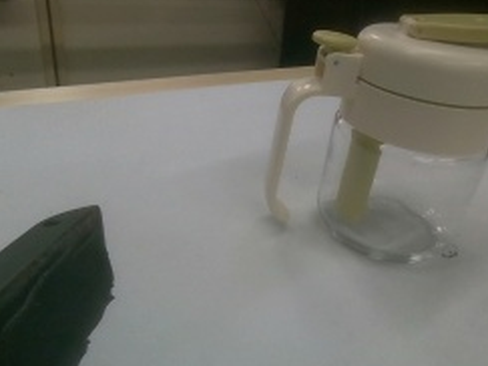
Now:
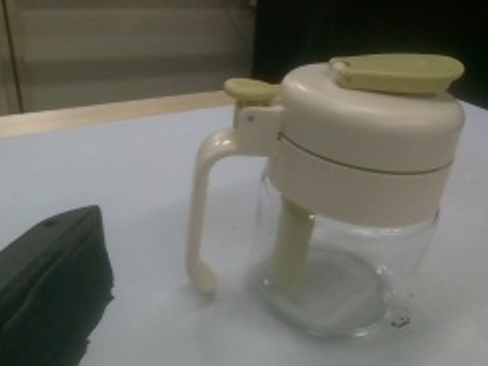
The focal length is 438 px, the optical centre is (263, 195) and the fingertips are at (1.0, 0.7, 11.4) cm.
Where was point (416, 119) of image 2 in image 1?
[477, 61]
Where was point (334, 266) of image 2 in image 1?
[386, 212]
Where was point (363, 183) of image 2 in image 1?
[429, 115]
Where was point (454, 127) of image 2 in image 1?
out of view
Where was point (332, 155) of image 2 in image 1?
[404, 91]
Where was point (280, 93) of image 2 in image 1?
[357, 44]
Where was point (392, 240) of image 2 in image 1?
[448, 169]
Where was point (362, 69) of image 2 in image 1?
[431, 22]
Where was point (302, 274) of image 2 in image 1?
[365, 206]
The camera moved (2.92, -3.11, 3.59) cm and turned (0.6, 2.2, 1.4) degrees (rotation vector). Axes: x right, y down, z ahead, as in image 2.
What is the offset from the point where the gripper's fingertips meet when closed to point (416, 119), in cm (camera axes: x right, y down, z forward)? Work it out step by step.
Match in image 1: (477, 61)
Lens distortion: small
Corrected for the turn = (477, 61) rotated by (-0.6, -2.2, -1.4) degrees = (453, 63)
Shift in y = 63 − 119 = -56 px
Pixels from centre = 63 − 195 = -132 px
Depth = (focal length × move down − pixels from centre × move ahead) ÷ shift = (438 × (-3.11) − (-132) × 3.59) ÷ (-56) = (-1362.18 − (-473.88)) ÷ (-56) = -888.3 ÷ (-56) = 15.9 cm
Right of the camera = (x − centre x) × depth ÷ focal length = (416 − 263) × 15.9 ÷ 438 = 5.6 cm
Down from the camera = (y − centre y) × depth ÷ focal length = (119 − 195) × 15.9 ÷ 438 = -2.8 cm
From the fingertips = (right, down, depth) − fingertips = (5.6, -2.8, 15.9) − (1.0, 0.7, 11.4) = (4.6, -3.5, 4.5) cm
Between the fingers? no
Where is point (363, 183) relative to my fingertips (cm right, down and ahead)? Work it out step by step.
Match in image 1: (429, 115)
Lens distortion: small
Corrected for the turn = (429, 115) rotated by (-0.6, -2.2, -1.4) degrees = (408, 117)
Shift in y = 117 − 183 = -66 px
Pixels from centre = 117 − 195 = -78 px
Depth = (focal length × move down − pixels from centre × move ahead) ÷ shift = (438 × (-3.11) − (-78) × 3.59) ÷ (-66) = (-1362.18 − (-280.02)) ÷ (-66) = -1082.16 ÷ (-66) = 16.4 cm
Right of the camera = (x − centre x) × depth ÷ focal length = (363 − 263) × 16.4 ÷ 438 = 3.7 cm
Down from the camera = (y − centre y) × depth ÷ focal length = (183 − 195) × 16.4 ÷ 438 = -0.4 cm
From the fingertips = (right, down, depth) − fingertips = (3.7, -0.4, 16.4) − (1.0, 0.7, 11.4) = (2.7, -1.1, 5.0) cm
Between the fingers? no
